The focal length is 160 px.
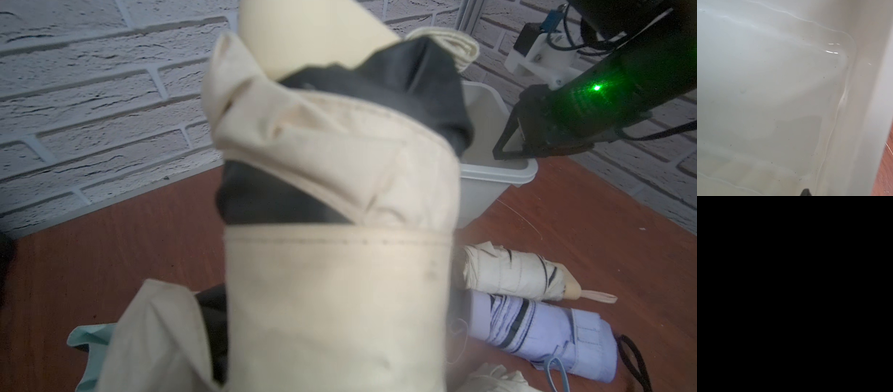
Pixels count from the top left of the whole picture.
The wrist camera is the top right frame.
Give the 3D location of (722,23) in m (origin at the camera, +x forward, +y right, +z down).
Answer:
(0.217, -0.079, -0.080)

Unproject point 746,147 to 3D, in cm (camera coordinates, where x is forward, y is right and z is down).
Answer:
(21.3, -5.7, 5.7)

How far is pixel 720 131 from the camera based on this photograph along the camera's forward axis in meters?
0.220

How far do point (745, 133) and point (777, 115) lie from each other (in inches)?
1.75

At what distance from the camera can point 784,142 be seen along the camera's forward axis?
0.669 feet

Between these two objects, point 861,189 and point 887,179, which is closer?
point 861,189

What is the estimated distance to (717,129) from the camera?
220 millimetres

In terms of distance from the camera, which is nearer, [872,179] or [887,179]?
[872,179]

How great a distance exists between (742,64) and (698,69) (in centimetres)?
5.2

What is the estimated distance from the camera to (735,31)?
214 mm

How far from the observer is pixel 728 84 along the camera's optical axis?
217 mm

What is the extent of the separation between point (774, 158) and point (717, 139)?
0.234 ft

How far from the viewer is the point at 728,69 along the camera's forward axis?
0.712ft

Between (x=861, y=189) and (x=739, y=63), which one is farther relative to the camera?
(x=739, y=63)

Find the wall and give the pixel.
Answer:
[891,92]

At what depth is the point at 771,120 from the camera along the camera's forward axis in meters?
0.207

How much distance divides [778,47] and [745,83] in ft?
0.184

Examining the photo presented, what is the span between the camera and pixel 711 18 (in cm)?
22.0
